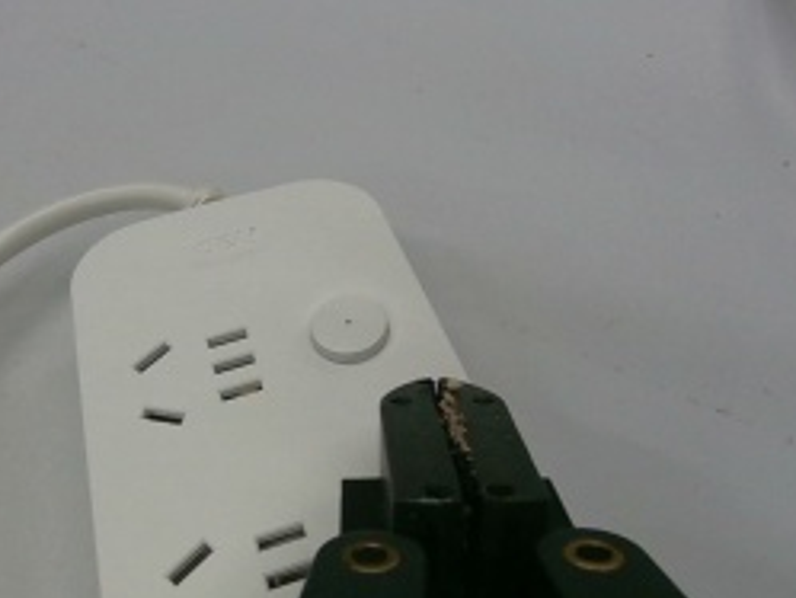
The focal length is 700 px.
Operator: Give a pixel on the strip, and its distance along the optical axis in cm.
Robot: column 225, row 394, 12.5 centimeters
